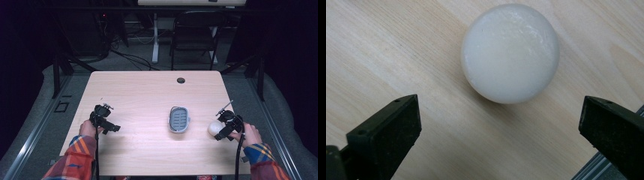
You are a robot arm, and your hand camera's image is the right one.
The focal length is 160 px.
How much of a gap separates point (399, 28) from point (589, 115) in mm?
152

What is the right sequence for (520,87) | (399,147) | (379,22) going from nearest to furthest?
(399,147) → (520,87) → (379,22)

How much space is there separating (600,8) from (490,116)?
13.0cm

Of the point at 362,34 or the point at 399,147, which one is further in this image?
the point at 362,34

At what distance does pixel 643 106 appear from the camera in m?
0.146

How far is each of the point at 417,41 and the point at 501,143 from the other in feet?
0.389

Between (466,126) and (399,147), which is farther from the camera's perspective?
(466,126)

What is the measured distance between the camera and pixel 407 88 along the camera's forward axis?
146mm

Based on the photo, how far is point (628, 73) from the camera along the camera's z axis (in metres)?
0.142

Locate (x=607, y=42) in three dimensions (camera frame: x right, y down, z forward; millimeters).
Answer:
(105, -40, 138)

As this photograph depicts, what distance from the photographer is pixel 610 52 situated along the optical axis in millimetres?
140

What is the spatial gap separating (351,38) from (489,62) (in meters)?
0.126

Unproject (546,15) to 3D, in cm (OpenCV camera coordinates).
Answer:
(5.1, -6.2, 13.5)

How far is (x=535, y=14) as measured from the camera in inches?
4.09

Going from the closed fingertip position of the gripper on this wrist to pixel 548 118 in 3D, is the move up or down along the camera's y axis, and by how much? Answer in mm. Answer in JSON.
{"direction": "down", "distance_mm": 20}

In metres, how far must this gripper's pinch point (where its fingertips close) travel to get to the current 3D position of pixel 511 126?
0.050

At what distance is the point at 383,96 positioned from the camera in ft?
0.485

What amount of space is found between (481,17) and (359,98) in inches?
5.22

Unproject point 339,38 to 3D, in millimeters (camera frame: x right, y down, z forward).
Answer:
(-125, -44, 139)

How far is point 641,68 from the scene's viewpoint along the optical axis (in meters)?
0.142

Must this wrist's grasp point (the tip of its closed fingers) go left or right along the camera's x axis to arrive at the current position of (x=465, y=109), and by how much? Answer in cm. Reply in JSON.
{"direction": "left", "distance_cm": 2.7}

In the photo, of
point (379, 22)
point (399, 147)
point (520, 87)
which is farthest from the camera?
point (379, 22)

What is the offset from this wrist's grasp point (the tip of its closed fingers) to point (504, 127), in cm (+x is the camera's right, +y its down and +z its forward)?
(0.9, 2.9, 3.9)

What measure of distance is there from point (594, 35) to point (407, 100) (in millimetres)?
153

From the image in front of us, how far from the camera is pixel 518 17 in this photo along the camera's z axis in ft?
0.336

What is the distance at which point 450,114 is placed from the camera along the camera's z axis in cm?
15.0
